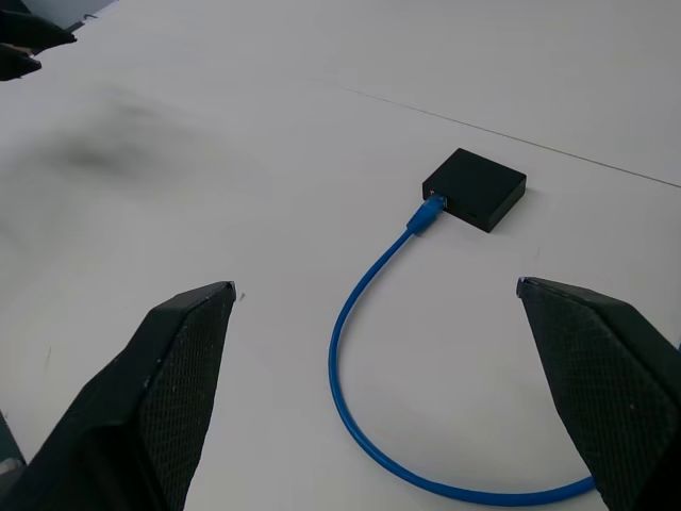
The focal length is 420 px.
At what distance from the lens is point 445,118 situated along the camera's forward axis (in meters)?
0.341

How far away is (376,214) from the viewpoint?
29.3 cm

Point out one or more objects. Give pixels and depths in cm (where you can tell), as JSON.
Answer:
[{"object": "cable", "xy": [349, 305]}, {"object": "box", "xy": [476, 187], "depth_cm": 26.8}]

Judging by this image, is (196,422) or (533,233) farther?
(533,233)

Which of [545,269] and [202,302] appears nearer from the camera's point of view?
[202,302]

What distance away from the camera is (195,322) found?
0.252 ft

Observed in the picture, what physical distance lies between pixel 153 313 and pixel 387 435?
15.9 cm

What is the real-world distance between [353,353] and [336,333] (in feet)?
0.049

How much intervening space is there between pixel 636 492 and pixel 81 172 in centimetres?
46.8

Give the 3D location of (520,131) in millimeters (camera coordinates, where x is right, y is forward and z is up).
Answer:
(140, 313, 93)

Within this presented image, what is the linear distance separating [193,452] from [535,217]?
253mm

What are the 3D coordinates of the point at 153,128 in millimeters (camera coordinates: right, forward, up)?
(-185, 425, 129)

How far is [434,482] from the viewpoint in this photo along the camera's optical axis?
0.591 ft

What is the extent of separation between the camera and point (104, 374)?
2.46 inches

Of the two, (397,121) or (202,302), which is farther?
(397,121)

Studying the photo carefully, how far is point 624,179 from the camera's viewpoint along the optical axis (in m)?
0.272

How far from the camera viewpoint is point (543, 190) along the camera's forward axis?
0.911 feet

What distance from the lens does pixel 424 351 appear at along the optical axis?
0.225 metres
